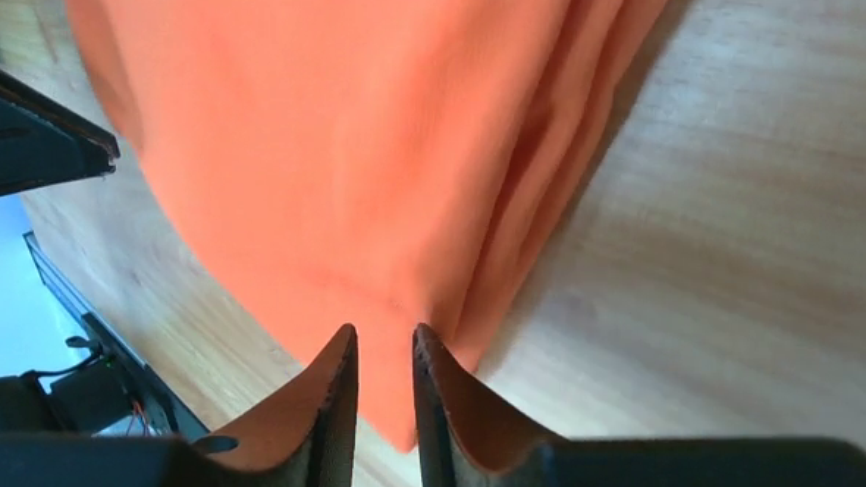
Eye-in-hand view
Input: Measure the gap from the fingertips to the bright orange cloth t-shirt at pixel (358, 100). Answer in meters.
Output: Approximately 0.063 m
